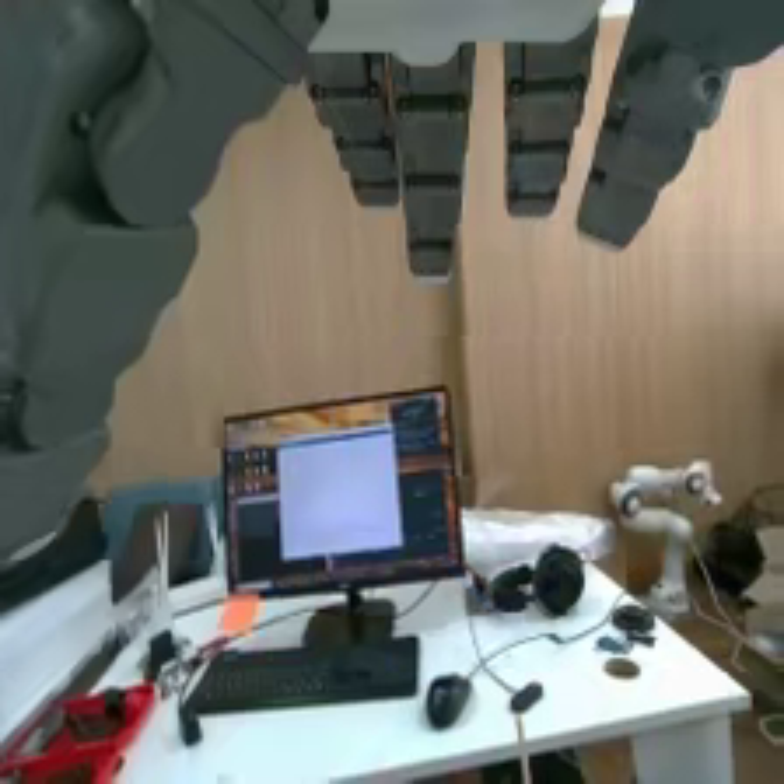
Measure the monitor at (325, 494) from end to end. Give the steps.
True size ≈ 52.3 cm
Endpoints: (226, 502), (456, 484)
Size in the image = √((456 - 226)² + (502 - 484)²) = 231 px
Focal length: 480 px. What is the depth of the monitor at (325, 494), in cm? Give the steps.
Distance from the camera = focal length × true size / size in the image = 480 × 52.3 / 231 = 108.7 cm
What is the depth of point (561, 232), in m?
2.642
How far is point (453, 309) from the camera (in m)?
2.820
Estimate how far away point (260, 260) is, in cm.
272.4
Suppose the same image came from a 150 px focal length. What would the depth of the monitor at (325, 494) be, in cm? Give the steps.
Distance from the camera = focal length × true size / size in the image = 150 × 52.3 / 231 = 34.0 cm
